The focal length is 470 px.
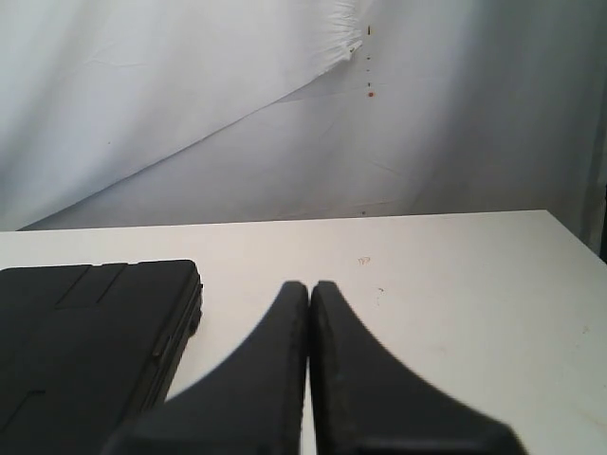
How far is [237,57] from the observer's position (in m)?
0.846

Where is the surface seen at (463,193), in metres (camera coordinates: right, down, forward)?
(0.331, -0.030, 0.968)

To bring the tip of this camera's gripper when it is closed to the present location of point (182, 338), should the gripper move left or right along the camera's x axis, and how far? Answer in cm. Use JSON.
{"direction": "left", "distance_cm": 11.0}

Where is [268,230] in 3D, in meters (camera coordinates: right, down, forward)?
(-0.049, 0.032, 0.667)

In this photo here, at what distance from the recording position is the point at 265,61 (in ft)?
2.795

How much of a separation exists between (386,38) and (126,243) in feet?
1.873

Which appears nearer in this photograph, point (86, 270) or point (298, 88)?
point (86, 270)

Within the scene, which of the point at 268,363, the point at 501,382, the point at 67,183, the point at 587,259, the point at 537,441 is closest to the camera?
the point at 268,363

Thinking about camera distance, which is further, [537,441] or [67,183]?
[67,183]

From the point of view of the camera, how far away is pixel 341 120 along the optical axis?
35.78 inches

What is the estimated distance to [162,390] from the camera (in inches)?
14.68

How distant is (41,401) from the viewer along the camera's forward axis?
31.9cm

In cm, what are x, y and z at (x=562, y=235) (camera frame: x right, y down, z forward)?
(33.9, 3.6, 61.5)

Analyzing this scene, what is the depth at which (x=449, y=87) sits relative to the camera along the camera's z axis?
0.889 m

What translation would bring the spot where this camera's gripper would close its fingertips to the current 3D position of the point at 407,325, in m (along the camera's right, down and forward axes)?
(0.101, 0.082, 0.340)

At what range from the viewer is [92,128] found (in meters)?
0.875

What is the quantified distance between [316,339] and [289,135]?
0.836 m

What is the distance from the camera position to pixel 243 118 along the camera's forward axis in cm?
89.2

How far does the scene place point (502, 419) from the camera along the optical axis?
35.6 centimetres

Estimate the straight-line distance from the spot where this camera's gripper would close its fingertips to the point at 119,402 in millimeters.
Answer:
253

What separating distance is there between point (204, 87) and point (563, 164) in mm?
710

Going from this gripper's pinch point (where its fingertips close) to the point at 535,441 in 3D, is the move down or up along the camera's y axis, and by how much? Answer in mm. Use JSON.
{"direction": "down", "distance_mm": 133}

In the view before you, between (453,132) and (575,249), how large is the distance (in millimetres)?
397

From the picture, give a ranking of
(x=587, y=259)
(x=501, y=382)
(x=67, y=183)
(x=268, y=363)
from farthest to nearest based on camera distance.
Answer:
(x=67, y=183), (x=587, y=259), (x=501, y=382), (x=268, y=363)

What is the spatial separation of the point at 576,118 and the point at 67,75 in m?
0.934

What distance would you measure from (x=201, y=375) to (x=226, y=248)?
0.234 m

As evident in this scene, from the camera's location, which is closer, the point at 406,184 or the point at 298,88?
the point at 298,88
